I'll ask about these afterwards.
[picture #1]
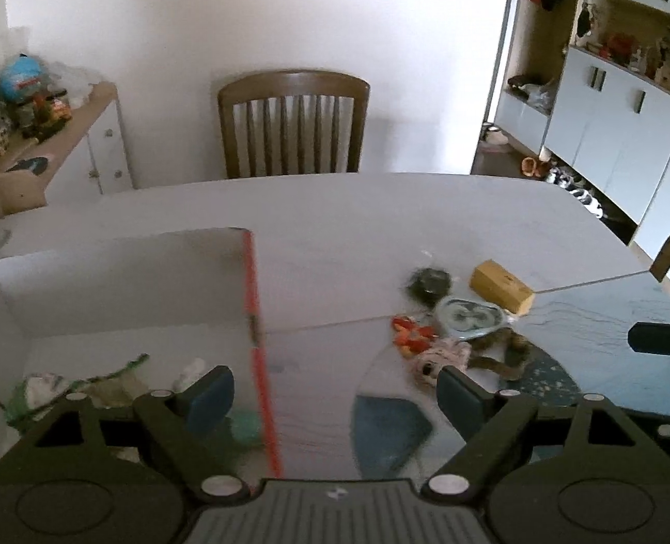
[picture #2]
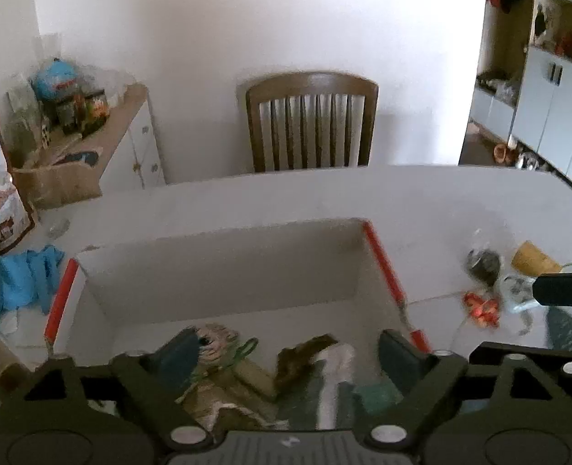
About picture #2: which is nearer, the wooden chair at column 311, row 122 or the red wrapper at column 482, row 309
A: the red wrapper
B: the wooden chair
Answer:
A
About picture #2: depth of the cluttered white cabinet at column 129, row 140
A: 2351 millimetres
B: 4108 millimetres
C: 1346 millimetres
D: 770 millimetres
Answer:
D
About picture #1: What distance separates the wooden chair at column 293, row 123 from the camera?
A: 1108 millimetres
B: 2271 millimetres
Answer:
A
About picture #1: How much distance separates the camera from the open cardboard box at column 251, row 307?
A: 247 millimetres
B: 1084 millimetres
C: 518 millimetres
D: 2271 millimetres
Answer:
A
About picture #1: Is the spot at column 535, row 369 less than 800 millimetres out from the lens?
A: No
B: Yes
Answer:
B
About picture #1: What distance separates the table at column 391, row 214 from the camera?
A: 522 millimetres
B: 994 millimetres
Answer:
A
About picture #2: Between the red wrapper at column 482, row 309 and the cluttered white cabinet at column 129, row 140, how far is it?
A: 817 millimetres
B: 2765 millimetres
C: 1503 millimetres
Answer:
A
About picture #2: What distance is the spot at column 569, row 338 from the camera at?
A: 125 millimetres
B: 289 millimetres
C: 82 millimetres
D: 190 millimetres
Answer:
B
